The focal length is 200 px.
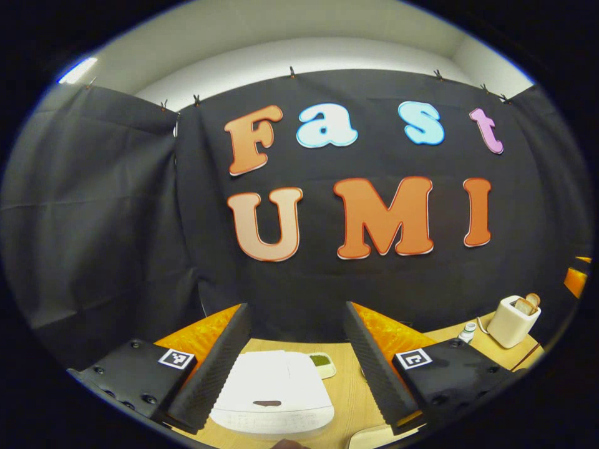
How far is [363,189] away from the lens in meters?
0.640

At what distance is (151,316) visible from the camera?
1.822ft

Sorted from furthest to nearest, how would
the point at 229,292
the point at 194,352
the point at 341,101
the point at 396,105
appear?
the point at 229,292, the point at 341,101, the point at 396,105, the point at 194,352

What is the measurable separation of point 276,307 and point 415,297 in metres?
0.566

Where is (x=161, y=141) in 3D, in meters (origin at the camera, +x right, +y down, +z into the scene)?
(-0.696, -0.483, 0.750)

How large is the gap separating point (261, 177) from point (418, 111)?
70.8 centimetres

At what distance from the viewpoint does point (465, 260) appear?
536 millimetres

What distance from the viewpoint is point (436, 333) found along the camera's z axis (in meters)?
0.529

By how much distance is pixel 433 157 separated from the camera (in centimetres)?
55.1

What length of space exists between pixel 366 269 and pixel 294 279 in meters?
0.279

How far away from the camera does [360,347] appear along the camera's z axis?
3.82 inches

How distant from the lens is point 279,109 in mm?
724

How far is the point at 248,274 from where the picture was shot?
821 millimetres

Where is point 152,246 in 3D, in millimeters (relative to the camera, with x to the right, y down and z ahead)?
(-612, 98, 664)

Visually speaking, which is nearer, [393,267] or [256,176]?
[393,267]

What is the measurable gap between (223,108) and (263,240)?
0.783 metres

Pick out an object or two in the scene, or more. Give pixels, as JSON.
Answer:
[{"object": "white rice cooker", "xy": [271, 393]}, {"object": "small bottle", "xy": [465, 331]}]

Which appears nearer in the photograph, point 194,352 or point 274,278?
point 194,352
